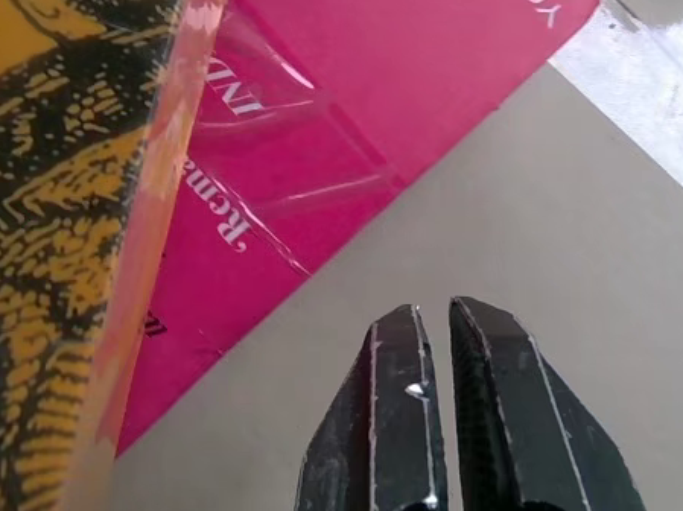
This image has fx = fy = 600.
Between the surface at (420, 367) and the surface at (271, 262), what's closest to the camera?
The surface at (420, 367)
How far would I have to move to get from the surface at (458, 400) to the surface at (660, 199) in a straight line, in millimeters? Roughly is fine.
120mm
Tell me the distance between the surface at (271, 262) and the surface at (595, 61). (Unit: millimeters) Roughly is fine.
112mm
The surface at (406, 95) further away than the surface at (478, 306)?
Yes
Say the depth of the surface at (595, 61). (Unit: millimeters) Roughly is fine.
162mm
Which is more close to camera, the surface at (660, 199) or the surface at (458, 400)?
The surface at (458, 400)
In three-dimensional space, how far apart are the surface at (406, 95) and the surface at (420, 367), in millimeters? Roughly is fine.
69mm
